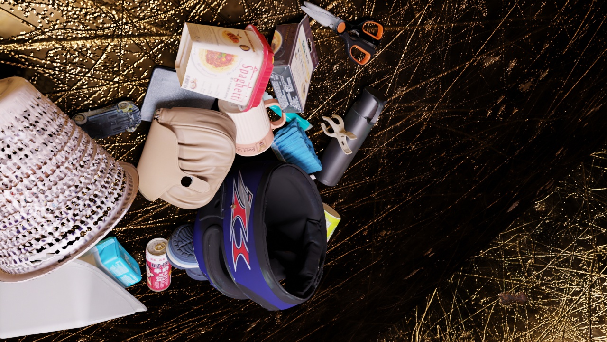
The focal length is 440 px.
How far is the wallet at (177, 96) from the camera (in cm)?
72.7
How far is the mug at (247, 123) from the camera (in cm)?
79.2
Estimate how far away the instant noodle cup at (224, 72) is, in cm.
67.2
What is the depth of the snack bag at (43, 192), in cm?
70.5
